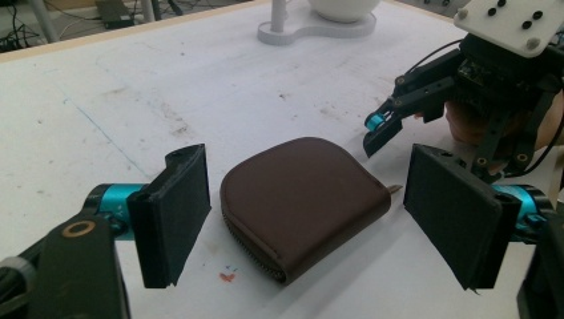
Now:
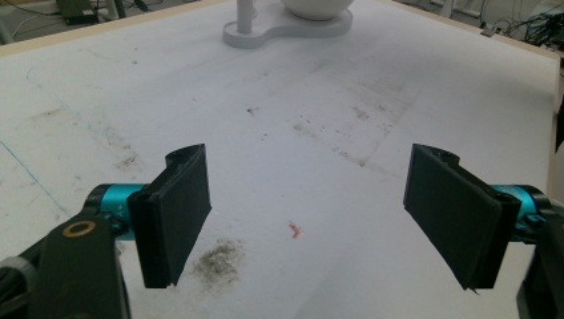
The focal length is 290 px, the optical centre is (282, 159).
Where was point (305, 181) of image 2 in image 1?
hidden
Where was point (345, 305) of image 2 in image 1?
[361, 247]
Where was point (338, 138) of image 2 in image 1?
[359, 122]
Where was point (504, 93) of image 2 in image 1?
hidden
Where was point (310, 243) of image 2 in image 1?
hidden
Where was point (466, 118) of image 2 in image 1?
hidden
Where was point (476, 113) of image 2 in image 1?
hidden
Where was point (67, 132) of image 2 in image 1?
[131, 106]
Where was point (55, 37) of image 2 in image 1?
[115, 32]
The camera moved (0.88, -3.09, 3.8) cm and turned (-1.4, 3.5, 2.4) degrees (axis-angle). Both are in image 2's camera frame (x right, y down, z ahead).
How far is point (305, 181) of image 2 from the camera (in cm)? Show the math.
Same point in image 1: hidden, so can't triangulate
Depth by eye ≈ 23.2 cm
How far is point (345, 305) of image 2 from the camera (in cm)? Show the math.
Same point in image 1: (361, 247)
Lens distortion: small
Without the rotation = (361, 247) rotated by (1.4, -3.5, -2.4) degrees = (345, 235)
Parallax in y = 235 - 305 = -70 px
Pixels from centre = 235 - 159 = 76 px
Depth = (focal length · move down - pixels from centre · move ahead) / parallax = (290 · (-3.09) - 76 · 3.8) / (-70) = (-896.1 - 288.8) / (-70) = -1184.9 / (-70) = 16.9 cm
